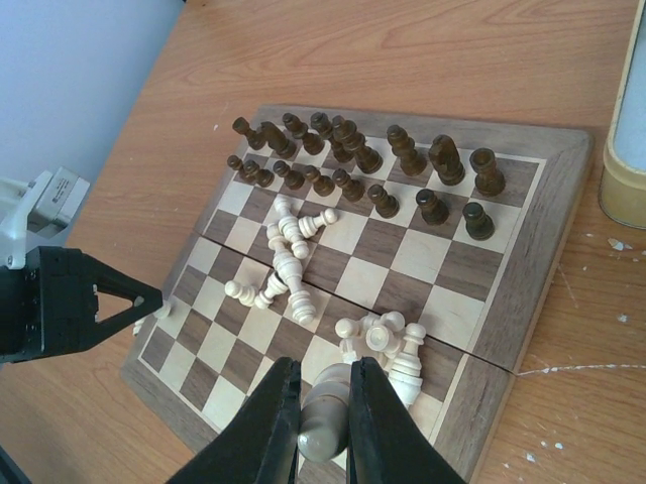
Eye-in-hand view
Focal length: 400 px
How broad is the dark square at (469, 267)?
Answer: Around 29 mm.
Given the dark square at (469, 267) and the pale pawn at (308, 224), return the one farther from the camera.
Answer: The pale pawn.
